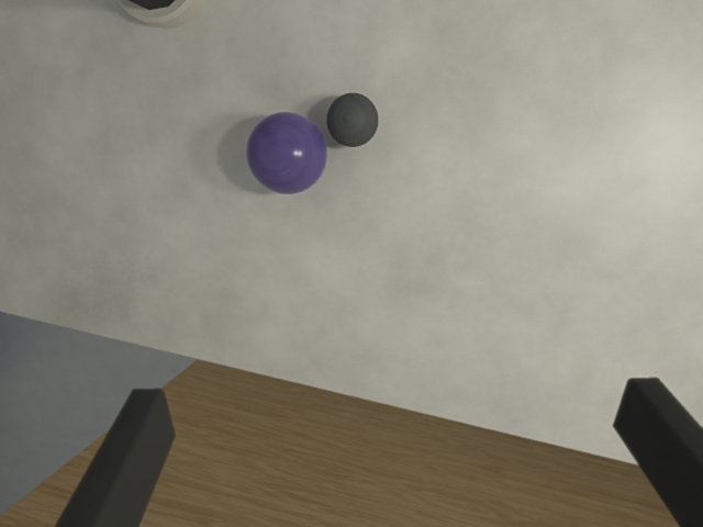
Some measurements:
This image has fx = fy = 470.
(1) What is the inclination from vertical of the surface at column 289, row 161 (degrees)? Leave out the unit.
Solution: 66
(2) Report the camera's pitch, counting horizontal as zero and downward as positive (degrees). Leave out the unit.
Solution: 75
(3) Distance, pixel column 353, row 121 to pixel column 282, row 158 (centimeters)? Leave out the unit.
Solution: 6
